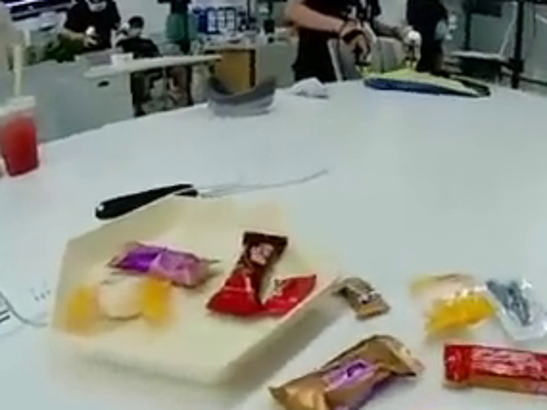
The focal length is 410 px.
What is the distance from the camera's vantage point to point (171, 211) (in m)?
0.375

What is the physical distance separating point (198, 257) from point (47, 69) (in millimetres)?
1321

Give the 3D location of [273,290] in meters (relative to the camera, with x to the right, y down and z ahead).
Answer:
(-0.001, 0.060, 0.280)

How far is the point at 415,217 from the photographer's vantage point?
0.408 meters

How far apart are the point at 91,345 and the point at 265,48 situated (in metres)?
4.693

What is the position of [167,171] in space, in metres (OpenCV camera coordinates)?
(-0.152, -0.049, 0.566)

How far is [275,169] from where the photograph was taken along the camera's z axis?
0.551 m

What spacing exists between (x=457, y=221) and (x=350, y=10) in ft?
4.387

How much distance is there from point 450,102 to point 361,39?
51.5 cm

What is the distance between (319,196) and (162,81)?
404.0cm

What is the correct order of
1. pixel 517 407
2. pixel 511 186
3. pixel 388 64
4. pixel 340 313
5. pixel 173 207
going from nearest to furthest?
pixel 517 407 < pixel 340 313 < pixel 173 207 < pixel 511 186 < pixel 388 64

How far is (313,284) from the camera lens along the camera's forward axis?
0.925ft

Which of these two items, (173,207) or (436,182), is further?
(436,182)

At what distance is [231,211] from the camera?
1.201ft

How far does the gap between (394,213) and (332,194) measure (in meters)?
0.081

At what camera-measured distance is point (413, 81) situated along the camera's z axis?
126.6 centimetres

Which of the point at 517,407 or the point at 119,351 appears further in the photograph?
the point at 119,351

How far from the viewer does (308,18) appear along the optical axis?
142.4 centimetres

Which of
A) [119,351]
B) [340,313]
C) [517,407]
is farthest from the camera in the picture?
[340,313]

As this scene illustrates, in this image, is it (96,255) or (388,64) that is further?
(388,64)

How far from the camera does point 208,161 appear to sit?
0.596m

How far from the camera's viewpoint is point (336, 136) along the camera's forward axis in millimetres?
695

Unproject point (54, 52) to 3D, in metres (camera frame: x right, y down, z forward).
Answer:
(-1.643, -1.130, 2.532)
